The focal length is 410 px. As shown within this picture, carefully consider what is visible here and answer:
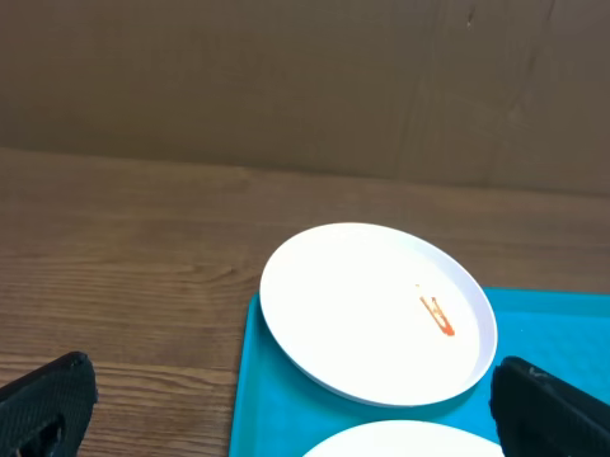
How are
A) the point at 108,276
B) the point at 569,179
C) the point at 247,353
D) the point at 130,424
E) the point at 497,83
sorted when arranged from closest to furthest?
the point at 130,424 < the point at 247,353 < the point at 108,276 < the point at 497,83 < the point at 569,179

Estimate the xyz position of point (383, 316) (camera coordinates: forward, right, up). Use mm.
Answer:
(346, 65, -74)

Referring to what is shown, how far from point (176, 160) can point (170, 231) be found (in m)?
0.210

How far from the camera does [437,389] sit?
28.8cm

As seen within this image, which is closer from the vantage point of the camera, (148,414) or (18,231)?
(148,414)

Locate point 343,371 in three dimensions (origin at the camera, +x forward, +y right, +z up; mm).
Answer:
(295, 27, -102)

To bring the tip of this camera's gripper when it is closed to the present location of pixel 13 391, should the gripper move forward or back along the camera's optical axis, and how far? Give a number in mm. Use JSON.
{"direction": "back", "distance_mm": 25}

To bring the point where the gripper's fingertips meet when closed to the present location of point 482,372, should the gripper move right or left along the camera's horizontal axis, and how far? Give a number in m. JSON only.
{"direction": "right", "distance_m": 0.126}

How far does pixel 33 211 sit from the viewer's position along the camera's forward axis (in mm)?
451

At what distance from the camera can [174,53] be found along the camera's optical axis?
0.535m

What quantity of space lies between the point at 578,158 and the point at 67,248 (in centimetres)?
69.0

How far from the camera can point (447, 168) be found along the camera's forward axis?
0.627 meters

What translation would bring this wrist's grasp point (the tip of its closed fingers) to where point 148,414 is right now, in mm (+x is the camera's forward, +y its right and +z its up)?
(163, -96, -84)

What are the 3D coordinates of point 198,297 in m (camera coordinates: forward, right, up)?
(0.356, -0.092, -0.060)

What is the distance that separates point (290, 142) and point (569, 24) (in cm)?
38.5

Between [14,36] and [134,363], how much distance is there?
19.37 inches

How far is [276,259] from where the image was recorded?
1.146 feet

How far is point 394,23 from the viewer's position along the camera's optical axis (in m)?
0.515

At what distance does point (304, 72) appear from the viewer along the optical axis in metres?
0.549

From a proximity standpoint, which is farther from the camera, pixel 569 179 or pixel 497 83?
pixel 569 179

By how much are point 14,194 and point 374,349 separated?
1.473 feet

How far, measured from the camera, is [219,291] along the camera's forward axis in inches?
14.46

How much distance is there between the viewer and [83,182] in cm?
52.4

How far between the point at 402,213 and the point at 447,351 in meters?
0.241

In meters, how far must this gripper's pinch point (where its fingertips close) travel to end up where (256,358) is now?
0.213

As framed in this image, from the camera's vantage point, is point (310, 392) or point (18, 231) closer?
point (310, 392)

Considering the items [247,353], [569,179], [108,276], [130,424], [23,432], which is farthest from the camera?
[569,179]
